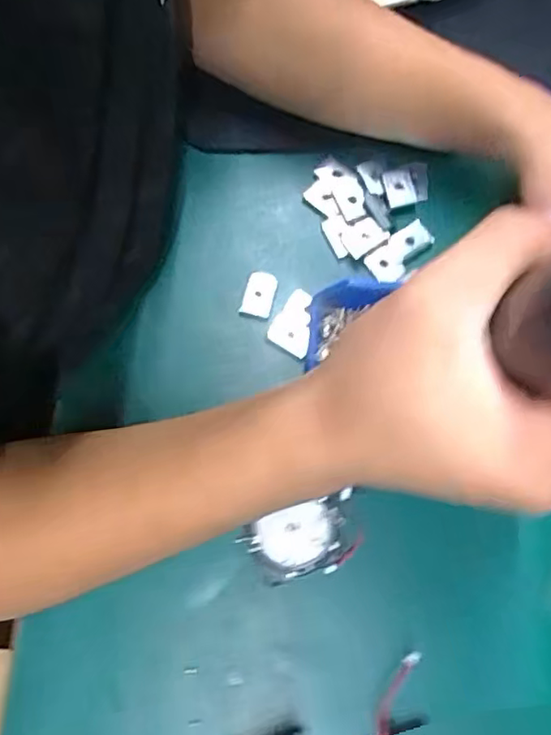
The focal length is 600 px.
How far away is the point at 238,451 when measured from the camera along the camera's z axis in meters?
0.225

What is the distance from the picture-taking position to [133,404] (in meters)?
0.377

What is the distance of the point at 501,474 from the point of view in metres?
0.168

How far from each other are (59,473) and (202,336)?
162 mm

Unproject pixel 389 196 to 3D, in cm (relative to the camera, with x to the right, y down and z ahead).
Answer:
(7.9, -11.8, 41.6)

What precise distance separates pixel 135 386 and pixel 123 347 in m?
0.027

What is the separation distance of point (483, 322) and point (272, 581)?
0.728ft

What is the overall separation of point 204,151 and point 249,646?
330 mm

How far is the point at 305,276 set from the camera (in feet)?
1.324

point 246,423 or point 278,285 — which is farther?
point 278,285

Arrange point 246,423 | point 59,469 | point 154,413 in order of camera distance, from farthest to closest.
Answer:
point 154,413 > point 59,469 > point 246,423

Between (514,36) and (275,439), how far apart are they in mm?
408

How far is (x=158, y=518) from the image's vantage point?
0.238m

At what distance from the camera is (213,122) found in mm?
425

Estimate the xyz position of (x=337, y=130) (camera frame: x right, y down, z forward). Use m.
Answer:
(0.045, -0.170, 0.429)

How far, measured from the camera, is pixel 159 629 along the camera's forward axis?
33.7 centimetres

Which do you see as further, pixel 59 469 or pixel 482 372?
pixel 59 469

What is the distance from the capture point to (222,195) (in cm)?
42.2

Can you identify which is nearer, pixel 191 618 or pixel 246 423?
pixel 246 423

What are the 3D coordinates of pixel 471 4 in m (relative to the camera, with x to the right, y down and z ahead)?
(0.150, -0.279, 0.463)

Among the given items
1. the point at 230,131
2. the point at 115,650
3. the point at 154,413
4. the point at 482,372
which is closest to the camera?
the point at 482,372

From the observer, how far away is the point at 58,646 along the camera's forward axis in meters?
0.329

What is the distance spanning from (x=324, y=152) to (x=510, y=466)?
319mm
